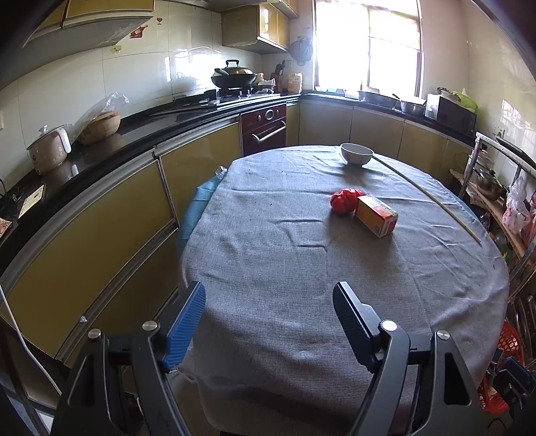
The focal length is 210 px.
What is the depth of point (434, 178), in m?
1.264
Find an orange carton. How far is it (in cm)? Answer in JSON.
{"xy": [376, 215], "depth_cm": 34.7}
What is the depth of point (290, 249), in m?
0.344
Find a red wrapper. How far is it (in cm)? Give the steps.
Position in the image: (344, 200)
Edges: (346, 214), (347, 188)
Apparent size = √((347 − 346)² + (214 − 188)²) = 26 px
True size ≈ 5.3 cm
Depth = focal length × true size / apparent size = 210 × 5.3 / 26 = 42.8 cm
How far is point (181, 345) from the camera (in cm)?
7.2
